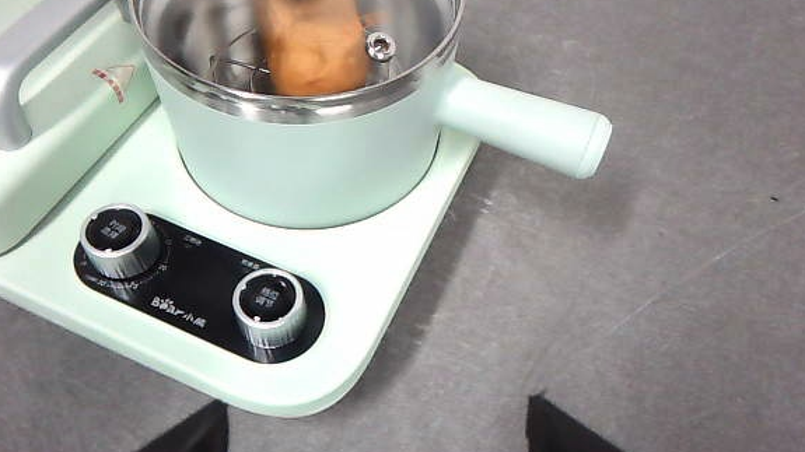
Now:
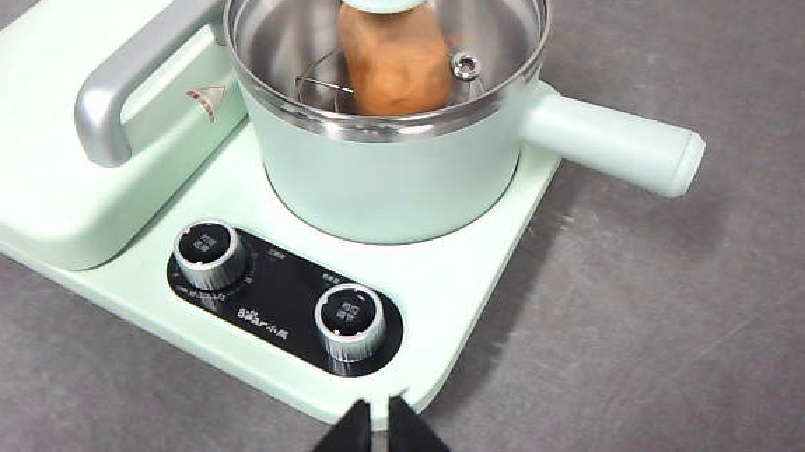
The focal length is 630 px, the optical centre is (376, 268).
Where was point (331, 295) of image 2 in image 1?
[249, 281]
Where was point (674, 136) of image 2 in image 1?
[583, 119]
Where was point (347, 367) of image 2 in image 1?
[269, 353]
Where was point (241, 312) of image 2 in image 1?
[155, 301]
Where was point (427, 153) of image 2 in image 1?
[345, 135]
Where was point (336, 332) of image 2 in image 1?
[256, 318]
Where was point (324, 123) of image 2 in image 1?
[238, 104]
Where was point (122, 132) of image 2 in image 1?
[21, 112]
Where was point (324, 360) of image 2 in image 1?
[244, 347]
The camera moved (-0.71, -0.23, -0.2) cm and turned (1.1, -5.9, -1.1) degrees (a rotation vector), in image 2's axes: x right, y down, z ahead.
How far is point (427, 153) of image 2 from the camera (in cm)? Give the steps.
In image 1: (345, 135)
Lens distortion: small
With the camera's turn undone = (345, 135) rotated by (-1.1, 5.9, 1.1) degrees = (412, 148)
Parallax in x = 412 - 427 = -15 px
Pixels from centre = 412 - 376 = 36 px
Depth = (focal length · move right - pixels from centre · move ahead) / parallax = (630 · (-0.71) - 36 · (-0.2)) / (-15) = (-447.3 - (-7.2)) / (-15) = -440.1 / (-15) = 29.3 cm
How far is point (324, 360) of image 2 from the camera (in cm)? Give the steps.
In image 1: (244, 347)
Lens distortion: small
With the camera's turn undone = (244, 347) rotated by (-1.1, 5.9, 1.1) degrees = (309, 356)
Parallax in x = 309 - 324 = -15 px
Pixels from centre = 309 - 376 = -67 px
Depth = (focal length · move right - pixels from centre · move ahead) / parallax = (630 · (-0.71) - (-67) · (-0.2)) / (-15) = (-447.3 - 13.4) / (-15) = -460.7 / (-15) = 30.7 cm
